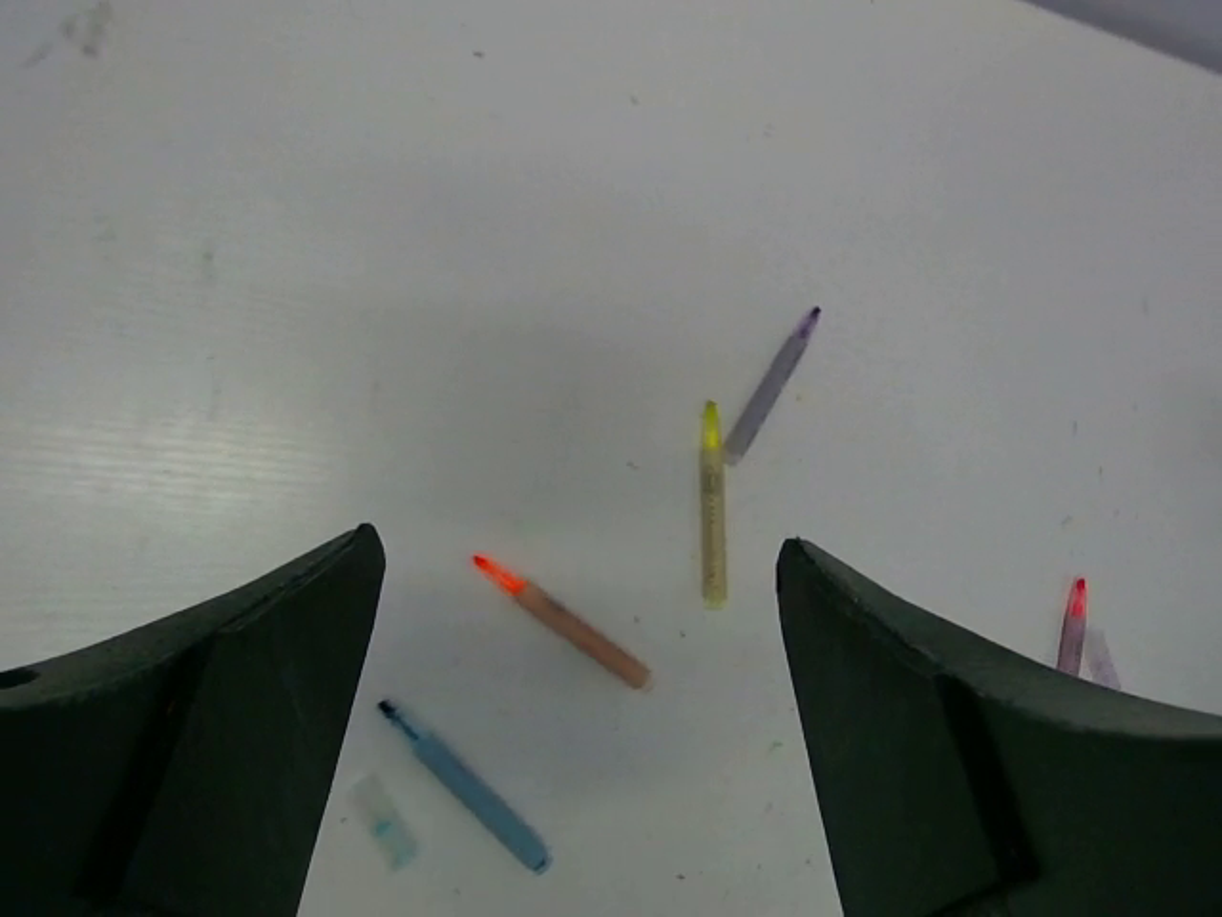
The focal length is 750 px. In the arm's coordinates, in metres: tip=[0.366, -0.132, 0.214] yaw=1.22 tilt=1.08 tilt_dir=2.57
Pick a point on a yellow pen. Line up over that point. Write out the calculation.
Yellow pen: pixel (711, 438)
Spot straight below the gripper: (428, 566)
Gap right in the image ≈ 0.140 m
Gap up in the image ≈ 0.068 m
Image right, in the arm's axes = (cos(yaw), sin(yaw)) = (cos(1.22), sin(1.22)) = (0.344, 0.939)
Image up, in the arm's axes = (-sin(yaw), cos(yaw)) = (-0.939, 0.344)
Move = gap right × image right + gap up × image up = 0.140 × (0.344, 0.939) + 0.068 × (-0.939, 0.344) = (-0.016, 0.155) m
Target = tip + move = (0.366, -0.132) + (-0.016, 0.155) = (0.350, 0.023) m
Distance to move = √((-0.016)² + 0.155²) = 0.156 m
Lined up before the move (within 0.02 m)? 0.156 ≥ 0.02, so no
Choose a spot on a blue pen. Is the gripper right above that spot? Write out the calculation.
Blue pen: pixel (506, 826)
Spot straight below the gripper: (428, 566)
Gap right in the image ≈ 0.040 m
Gap up in the image ≈ -0.114 m
Image right, in the arm's axes = (cos(yaw), sin(yaw)) = (cos(1.22), sin(1.22)) = (0.344, 0.939)
Image up, in the arm's axes = (-sin(yaw), cos(yaw)) = (-0.939, 0.344)
Move = gap right × image right + gap up × image up = 0.040 × (0.344, 0.939) + (-0.114) × (-0.939, 0.344) = (0.121, -0.002) m
Target = tip + move = (0.366, -0.132) + (0.121, -0.002) = (0.487, -0.134) m
Distance to move = √(0.121² + (-0.002)²) = 0.121 m
Lined up (within 0.02 m)? 0.121 ≥ 0.02, so no
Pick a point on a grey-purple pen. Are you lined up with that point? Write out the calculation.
Grey-purple pen: pixel (791, 352)
Spot straight below the gripper: (428, 566)
Gap right in the image ≈ 0.190 m
Gap up in the image ≈ 0.119 m
Image right, in the arm's axes = (cos(yaw), sin(yaw)) = (cos(1.22), sin(1.22)) = (0.344, 0.939)
Image up, in the arm's axes = (-sin(yaw), cos(yaw)) = (-0.939, 0.344)
Move = gap right × image right + gap up × image up = 0.190 × (0.344, 0.939) + 0.119 × (-0.939, 0.344) = (-0.046, 0.219) m
Target = tip + move = (0.366, -0.132) + (-0.046, 0.219) = (0.320, 0.087) m
Distance to move = √((-0.046)² + 0.219²) = 0.224 m
Lined up (within 0.02 m)? 0.224 ≥ 0.02, so no
